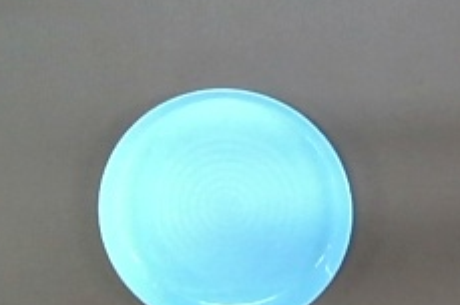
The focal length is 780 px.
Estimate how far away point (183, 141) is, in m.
0.573
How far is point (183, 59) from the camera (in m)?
0.566
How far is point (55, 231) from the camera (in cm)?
58.7
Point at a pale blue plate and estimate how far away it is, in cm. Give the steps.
Pixel: (225, 195)
Endpoints: (99, 210), (352, 210)
Size in the image = 352 - 99 = 253 px
Real size ≈ 18.7 cm
Distance from the camera = focal length · real size / size in the image = 780 · 18.7 / 253 = 57.7 cm
